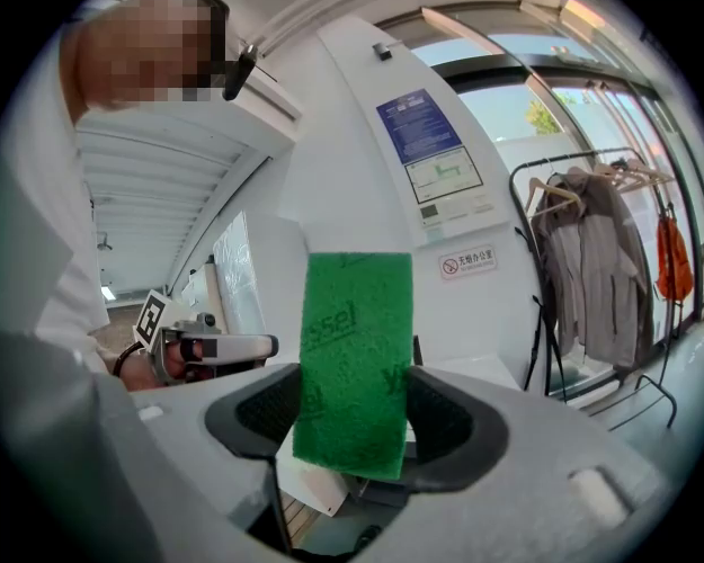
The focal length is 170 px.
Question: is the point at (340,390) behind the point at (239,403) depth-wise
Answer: Yes.

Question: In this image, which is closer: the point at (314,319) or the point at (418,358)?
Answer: The point at (314,319).

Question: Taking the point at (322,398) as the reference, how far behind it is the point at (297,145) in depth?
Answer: About 954 millimetres.

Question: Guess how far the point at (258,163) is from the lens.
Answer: About 1197 millimetres.

